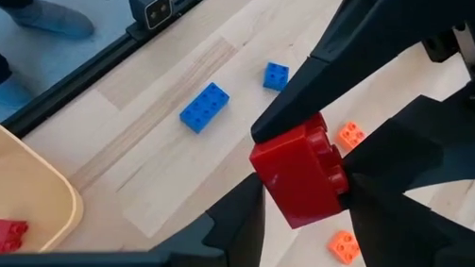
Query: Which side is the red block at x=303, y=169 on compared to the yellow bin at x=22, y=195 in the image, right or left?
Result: right
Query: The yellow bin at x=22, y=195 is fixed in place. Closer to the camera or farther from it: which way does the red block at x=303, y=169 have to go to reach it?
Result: farther
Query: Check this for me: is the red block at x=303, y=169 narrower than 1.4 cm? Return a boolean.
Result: false
